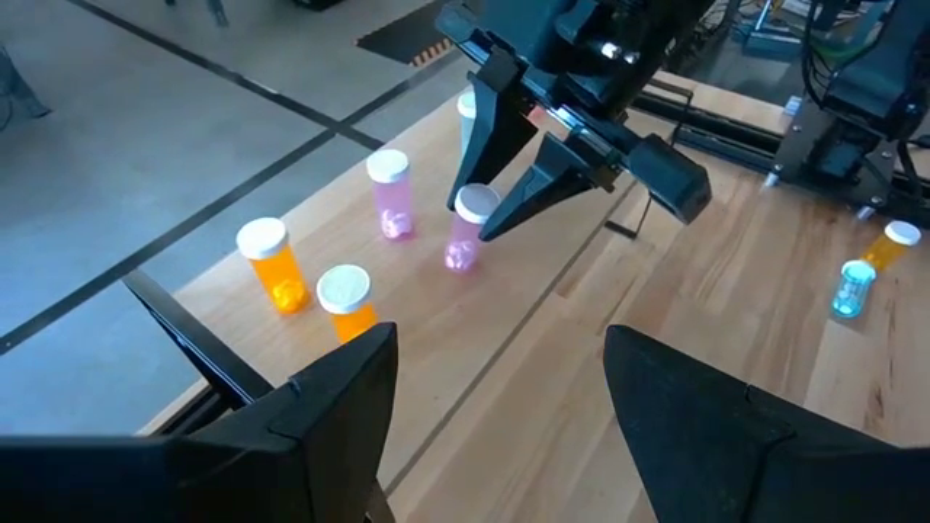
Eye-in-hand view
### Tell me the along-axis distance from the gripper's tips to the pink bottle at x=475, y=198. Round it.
about 7 in

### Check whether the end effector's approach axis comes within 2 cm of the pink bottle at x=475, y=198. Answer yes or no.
yes

